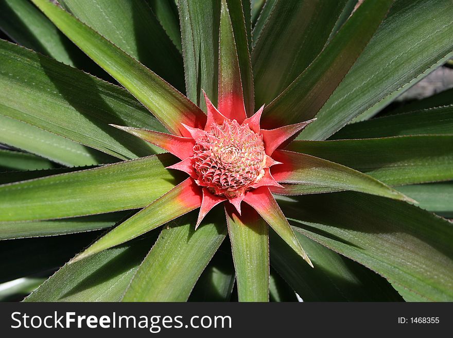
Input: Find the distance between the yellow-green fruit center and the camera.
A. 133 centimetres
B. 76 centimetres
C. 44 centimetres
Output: C
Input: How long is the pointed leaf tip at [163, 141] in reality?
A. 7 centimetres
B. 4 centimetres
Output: A
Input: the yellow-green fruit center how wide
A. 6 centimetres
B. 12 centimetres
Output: A
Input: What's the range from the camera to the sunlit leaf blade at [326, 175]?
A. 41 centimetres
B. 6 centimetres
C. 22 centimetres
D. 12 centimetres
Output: A
